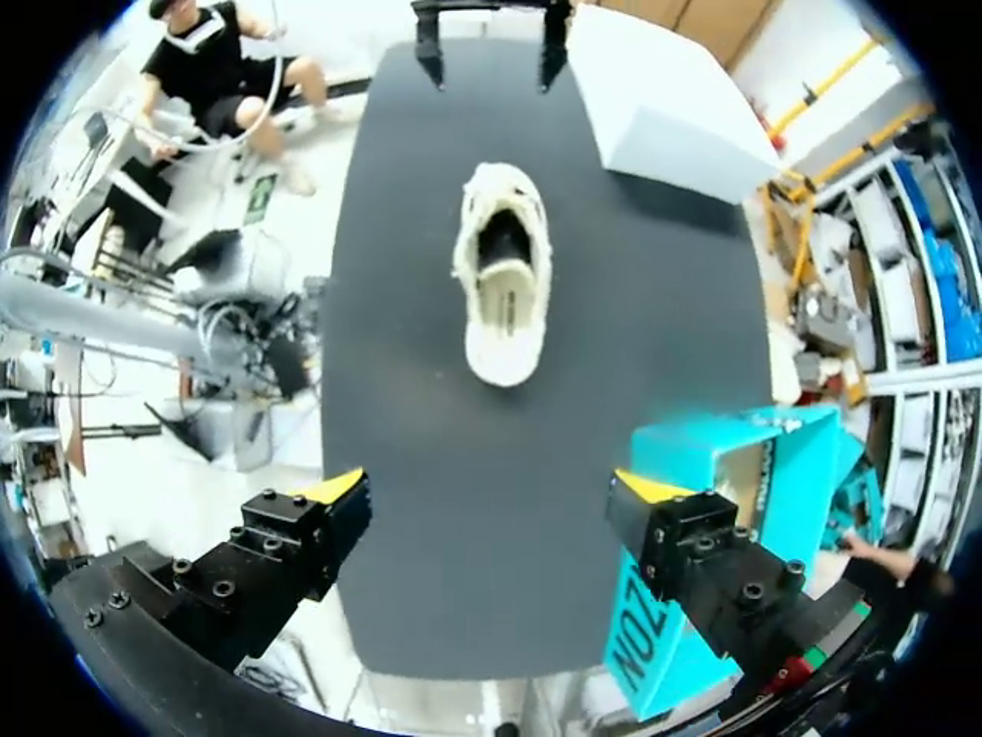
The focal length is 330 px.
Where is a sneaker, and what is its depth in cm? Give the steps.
Position in the image: (500, 278)
Endpoints: (451, 275), (551, 275)
Apparent size = 551 - 451 = 100 px
True size ≈ 9.3 cm
Distance = focal length × true size / apparent size = 330 × 9.3 / 100 = 30.7 cm
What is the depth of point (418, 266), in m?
0.370
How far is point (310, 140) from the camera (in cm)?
115.8
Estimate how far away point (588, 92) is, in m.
0.392
